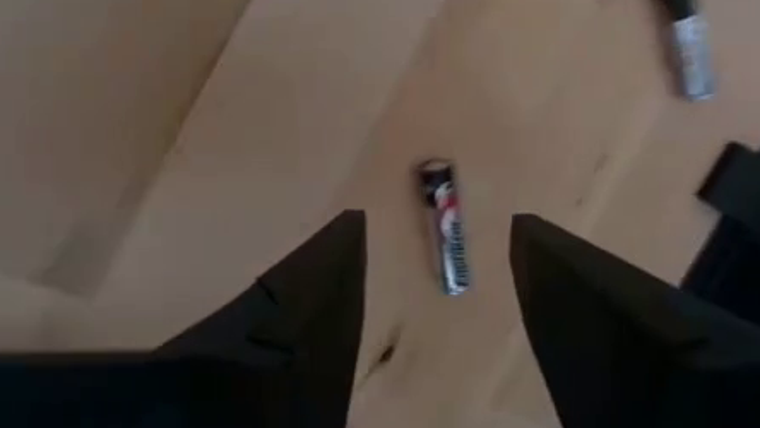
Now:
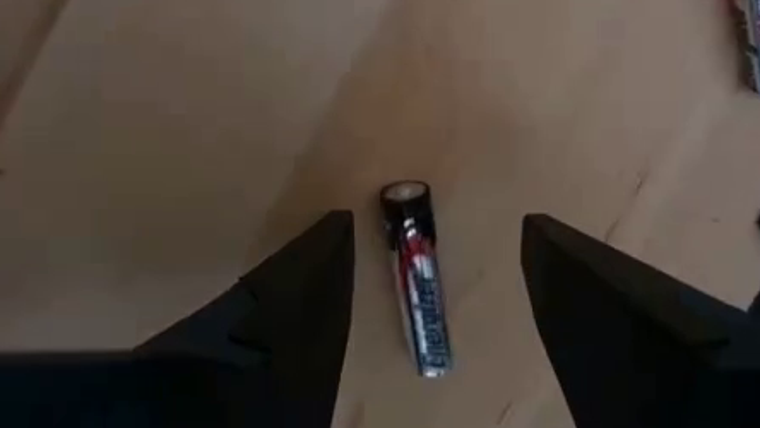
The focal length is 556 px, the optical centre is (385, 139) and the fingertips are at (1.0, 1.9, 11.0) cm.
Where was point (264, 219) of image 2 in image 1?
[340, 185]
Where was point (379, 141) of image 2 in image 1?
[415, 132]
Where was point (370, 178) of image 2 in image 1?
[409, 157]
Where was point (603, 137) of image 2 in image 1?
[571, 130]
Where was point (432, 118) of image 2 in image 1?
[450, 117]
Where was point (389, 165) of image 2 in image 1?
[422, 148]
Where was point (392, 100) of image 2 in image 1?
[423, 105]
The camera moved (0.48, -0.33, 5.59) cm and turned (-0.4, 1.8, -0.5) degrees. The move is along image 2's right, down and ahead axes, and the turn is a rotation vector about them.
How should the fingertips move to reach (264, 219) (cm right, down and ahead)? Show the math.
Same point in image 1: (340, 185)
Lens distortion: small
Corrected for the turn = (340, 185) rotated by (0.4, -1.8, 0.5) degrees = (322, 181)
Parallax in x = 322 - 264 = 58 px
Pixels from centre = 322 - 385 = -63 px
Depth = (focal length * move right - pixels from centre * move ahead) / parallax = (556 * 0.48 - (-63) * 5.59) / 58 = (266.88 - (-352.17)) / 58 = 619.05 / 58 = 10.7 cm
Right of the camera = (x - centre x) * depth / focal length = (264 - 385) * 10.7 / 556 = -2.3 cm
Down from the camera = (y - centre y) * depth / focal length = (219 - 139) * 10.7 / 556 = 1.5 cm
Offset = (right, down, depth) - fingertips = (-2.3, 1.5, 10.7) - (1.0, 1.9, 11.0) = (-3.3, -0.4, -0.3) cm
Between the fingers? maybe
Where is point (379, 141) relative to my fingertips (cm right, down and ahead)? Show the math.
Same point in image 1: (415, 132)
Lens distortion: small
Corrected for the turn = (415, 132) rotated by (0.4, -1.8, 0.5) degrees = (398, 128)
Parallax in x = 398 - 379 = 19 px
Pixels from centre = 398 - 385 = 13 px
Depth = (focal length * move right - pixels from centre * move ahead) / parallax = (556 * 0.48 - 13 * 5.59) / 19 = (266.88 - 72.67) / 19 = 194.21 / 19 = 10.2 cm
Right of the camera = (x - centre x) * depth / focal length = (379 - 385) * 10.2 / 556 = -0.1 cm
Down from the camera = (y - centre y) * depth / focal length = (141 - 139) * 10.2 / 556 = 0.0 cm
Offset = (right, down, depth) - fingertips = (-0.1, 0.0, 10.2) - (1.0, 1.9, 11.0) = (-1.1, -1.9, -0.8) cm
Between the fingers? no
